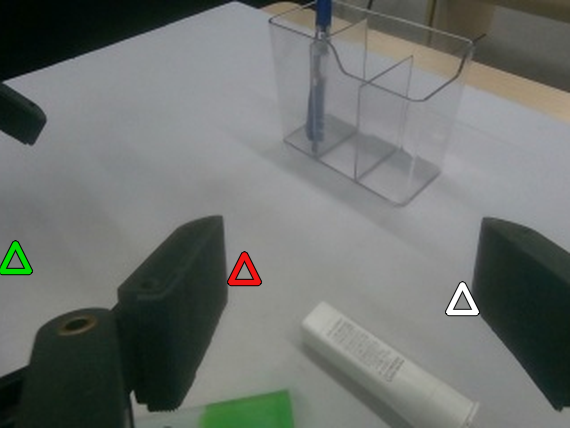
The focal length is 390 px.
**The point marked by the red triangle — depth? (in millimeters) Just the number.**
251

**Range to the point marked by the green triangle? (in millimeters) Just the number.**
273

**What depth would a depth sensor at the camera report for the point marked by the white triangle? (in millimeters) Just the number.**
221

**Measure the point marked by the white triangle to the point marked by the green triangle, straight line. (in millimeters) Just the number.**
291

